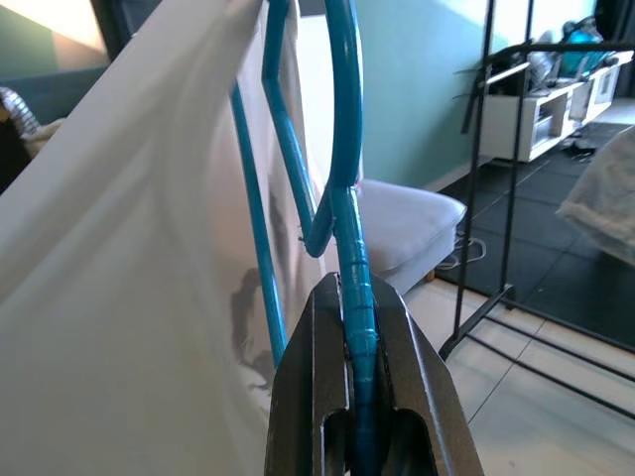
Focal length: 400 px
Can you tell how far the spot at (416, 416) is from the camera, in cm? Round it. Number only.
6
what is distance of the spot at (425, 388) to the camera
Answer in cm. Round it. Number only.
7
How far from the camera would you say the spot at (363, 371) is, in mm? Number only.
72
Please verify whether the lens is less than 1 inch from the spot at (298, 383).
Nope.
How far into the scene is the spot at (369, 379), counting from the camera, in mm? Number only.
72
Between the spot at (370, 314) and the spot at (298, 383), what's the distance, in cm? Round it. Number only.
2
